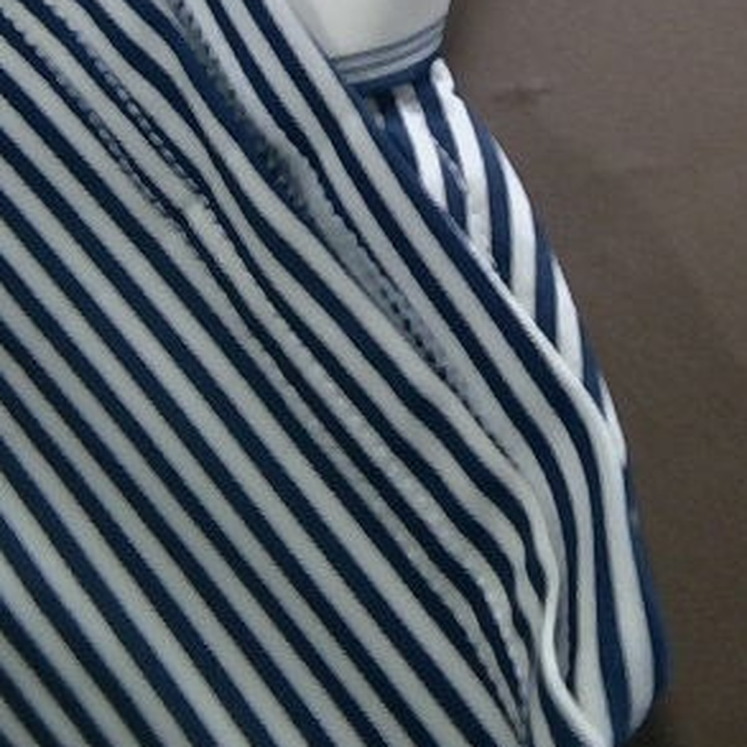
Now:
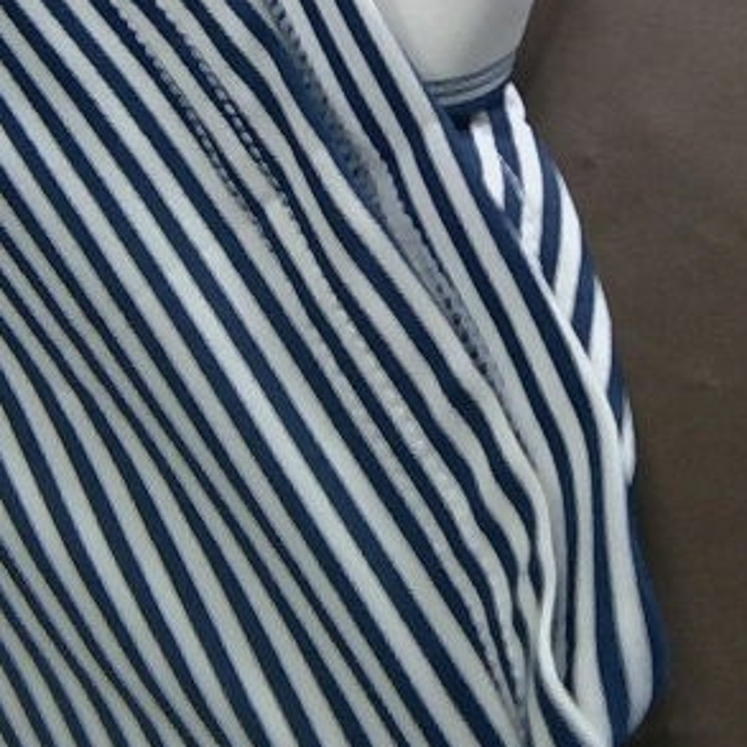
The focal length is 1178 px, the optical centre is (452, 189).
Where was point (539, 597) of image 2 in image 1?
moved
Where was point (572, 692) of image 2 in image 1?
moved
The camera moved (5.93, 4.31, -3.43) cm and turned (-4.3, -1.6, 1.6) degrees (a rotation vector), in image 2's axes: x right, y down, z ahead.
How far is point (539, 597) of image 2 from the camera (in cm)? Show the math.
Same point in image 1: it moved, so can't triangulate
Depth ≈ 17.2 cm
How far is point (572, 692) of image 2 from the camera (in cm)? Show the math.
Same point in image 1: it moved, so can't triangulate
Depth ≈ 16.8 cm
